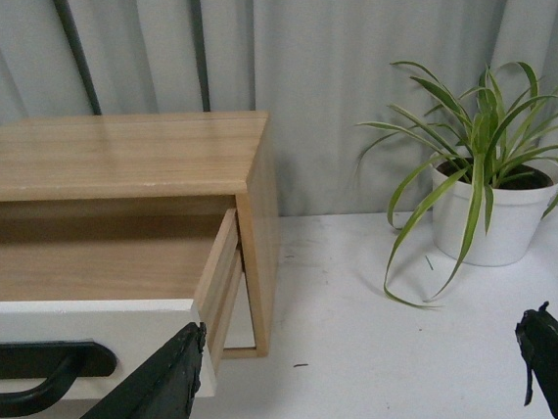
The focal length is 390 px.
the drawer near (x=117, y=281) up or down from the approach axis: down
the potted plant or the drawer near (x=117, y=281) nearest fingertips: the drawer
